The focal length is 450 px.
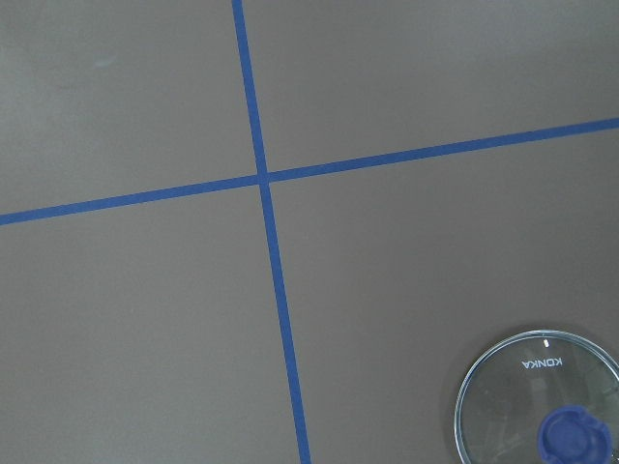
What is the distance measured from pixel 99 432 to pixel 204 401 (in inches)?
4.21

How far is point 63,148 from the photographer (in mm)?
450

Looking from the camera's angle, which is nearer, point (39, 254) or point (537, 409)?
point (537, 409)

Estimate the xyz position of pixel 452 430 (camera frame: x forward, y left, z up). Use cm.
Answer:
(42.7, -13.6, -18.7)

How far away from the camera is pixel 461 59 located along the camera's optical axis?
17.54 inches

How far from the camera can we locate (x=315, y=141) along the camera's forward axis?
0.445m

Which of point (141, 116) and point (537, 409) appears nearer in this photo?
point (537, 409)

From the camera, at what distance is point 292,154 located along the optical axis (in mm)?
444

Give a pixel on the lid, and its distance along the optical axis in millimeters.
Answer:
(537, 406), 416 millimeters

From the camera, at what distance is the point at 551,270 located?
433 mm

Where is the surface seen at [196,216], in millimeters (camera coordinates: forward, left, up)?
(443, 111, 18)

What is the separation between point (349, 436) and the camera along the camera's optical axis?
0.429 metres

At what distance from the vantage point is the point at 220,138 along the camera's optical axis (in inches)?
17.59

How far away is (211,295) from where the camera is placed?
438 mm

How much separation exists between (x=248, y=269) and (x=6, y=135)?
0.281 meters

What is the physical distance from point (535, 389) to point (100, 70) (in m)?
0.525

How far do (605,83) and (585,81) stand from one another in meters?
0.020
